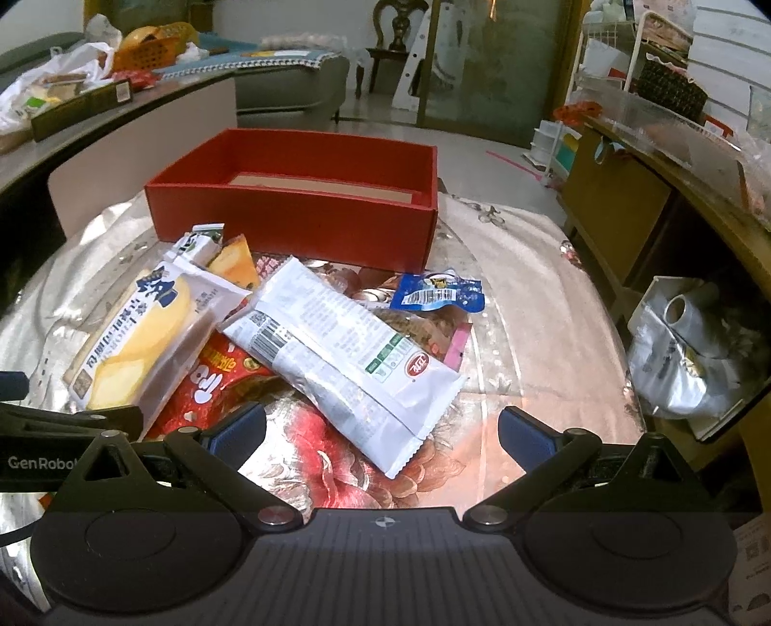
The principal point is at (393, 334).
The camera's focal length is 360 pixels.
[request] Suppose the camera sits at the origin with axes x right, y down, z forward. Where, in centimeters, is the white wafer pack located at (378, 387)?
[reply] (-0.3, 3.3, 19.1)
